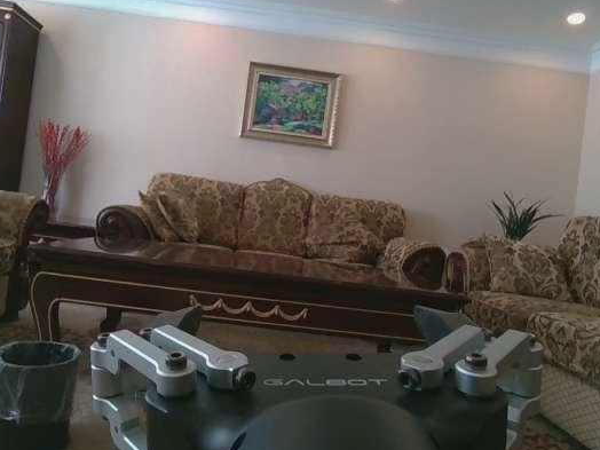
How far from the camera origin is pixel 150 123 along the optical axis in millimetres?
3711

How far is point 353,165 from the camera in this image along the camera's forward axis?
3.816 m

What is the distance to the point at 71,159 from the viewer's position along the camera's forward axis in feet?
11.760

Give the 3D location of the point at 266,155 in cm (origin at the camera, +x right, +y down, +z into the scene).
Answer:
(-28.7, -59.4, 377.7)

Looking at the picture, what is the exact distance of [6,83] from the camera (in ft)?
10.769

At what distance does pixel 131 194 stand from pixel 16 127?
3.386 ft

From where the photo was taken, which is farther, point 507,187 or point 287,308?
point 507,187

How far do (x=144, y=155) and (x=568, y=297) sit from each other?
3.174 m

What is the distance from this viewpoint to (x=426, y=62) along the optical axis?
12.626ft

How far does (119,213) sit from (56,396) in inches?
70.45

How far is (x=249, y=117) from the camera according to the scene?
12.326ft

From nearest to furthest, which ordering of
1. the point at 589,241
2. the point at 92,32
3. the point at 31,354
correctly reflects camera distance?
the point at 31,354
the point at 589,241
the point at 92,32

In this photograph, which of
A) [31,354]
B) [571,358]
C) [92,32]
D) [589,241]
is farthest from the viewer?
[92,32]

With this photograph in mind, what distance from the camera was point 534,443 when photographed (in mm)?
1658

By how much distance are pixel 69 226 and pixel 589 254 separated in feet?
10.301

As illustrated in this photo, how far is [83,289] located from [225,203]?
6.021ft

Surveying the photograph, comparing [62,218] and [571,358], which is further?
[62,218]

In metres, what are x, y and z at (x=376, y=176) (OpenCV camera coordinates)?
(0.645, -0.412, 3.826)

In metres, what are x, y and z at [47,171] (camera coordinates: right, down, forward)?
(-2.012, -0.430, 3.485)

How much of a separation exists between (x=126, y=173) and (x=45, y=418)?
9.248 ft

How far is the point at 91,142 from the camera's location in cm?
367.9

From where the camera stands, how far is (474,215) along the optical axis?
12.689 ft

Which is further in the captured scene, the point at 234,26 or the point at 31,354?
the point at 234,26
